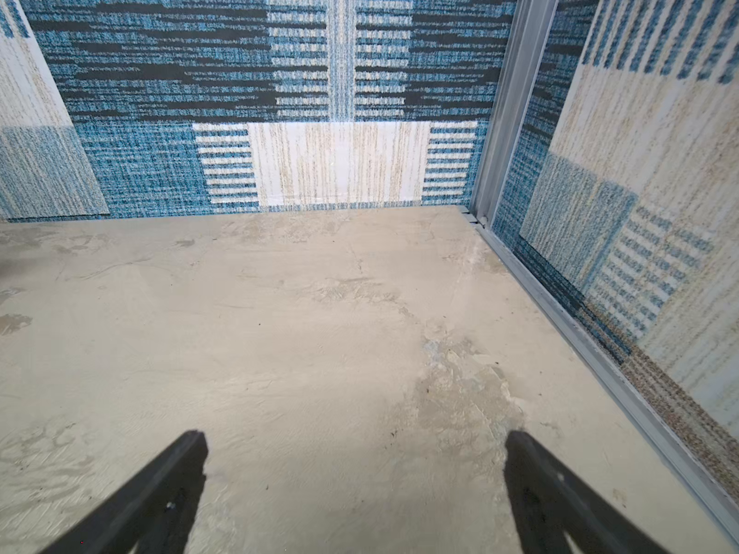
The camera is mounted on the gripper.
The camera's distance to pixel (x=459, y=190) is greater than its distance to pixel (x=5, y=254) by 0.175 meters.
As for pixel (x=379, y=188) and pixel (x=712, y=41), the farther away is pixel (x=379, y=188).
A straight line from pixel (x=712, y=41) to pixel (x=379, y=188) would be 0.343 meters long.
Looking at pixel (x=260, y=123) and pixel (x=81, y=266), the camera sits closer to pixel (x=81, y=266).
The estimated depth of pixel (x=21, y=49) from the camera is 0.329 meters.
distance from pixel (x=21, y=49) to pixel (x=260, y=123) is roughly 0.262 meters
